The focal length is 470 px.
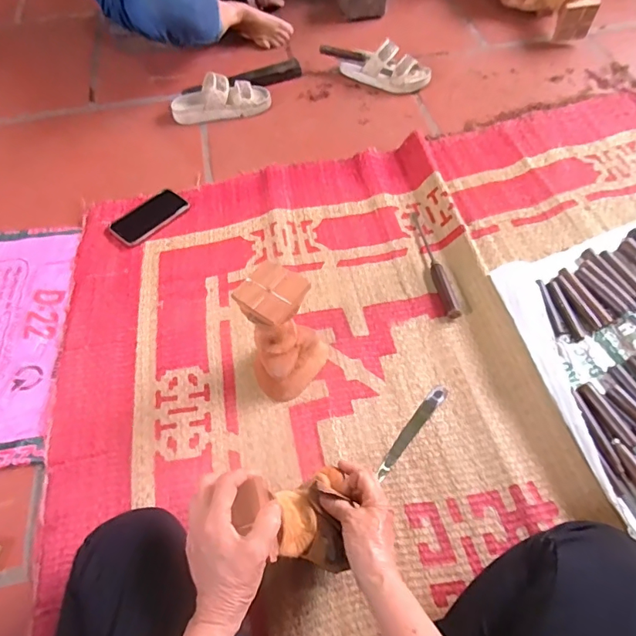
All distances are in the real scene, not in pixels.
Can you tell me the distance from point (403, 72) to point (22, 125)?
857mm

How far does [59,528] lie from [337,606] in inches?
14.64

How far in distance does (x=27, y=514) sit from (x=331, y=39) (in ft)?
4.057

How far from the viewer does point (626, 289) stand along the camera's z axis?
759 mm

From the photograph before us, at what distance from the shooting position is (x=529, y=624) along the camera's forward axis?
17.39 inches

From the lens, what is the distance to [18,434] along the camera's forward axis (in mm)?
676

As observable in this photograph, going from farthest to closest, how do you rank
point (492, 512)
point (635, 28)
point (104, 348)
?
point (635, 28) → point (104, 348) → point (492, 512)

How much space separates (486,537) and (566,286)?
424mm

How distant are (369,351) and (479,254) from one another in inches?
10.61

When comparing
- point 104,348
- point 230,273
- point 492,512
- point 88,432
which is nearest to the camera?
point 492,512

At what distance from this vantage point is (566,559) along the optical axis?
46.4 cm

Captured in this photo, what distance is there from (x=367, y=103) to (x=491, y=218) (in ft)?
1.395

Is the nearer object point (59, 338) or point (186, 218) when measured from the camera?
point (59, 338)

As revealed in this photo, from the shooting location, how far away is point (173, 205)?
0.921m

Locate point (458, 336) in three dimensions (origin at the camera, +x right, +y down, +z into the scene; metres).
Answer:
(0.223, 0.029, 0.749)

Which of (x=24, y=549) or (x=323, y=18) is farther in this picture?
(x=323, y=18)

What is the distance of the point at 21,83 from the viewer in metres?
1.248

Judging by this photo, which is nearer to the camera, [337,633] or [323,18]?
[337,633]

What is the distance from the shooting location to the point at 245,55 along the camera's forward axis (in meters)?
1.232

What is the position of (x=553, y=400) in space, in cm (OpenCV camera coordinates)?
(32.9, 11.5, 65.8)

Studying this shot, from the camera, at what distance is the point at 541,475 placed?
632mm

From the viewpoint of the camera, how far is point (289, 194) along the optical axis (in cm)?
93.5

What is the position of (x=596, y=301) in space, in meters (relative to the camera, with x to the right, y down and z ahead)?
(0.450, -0.027, 0.759)
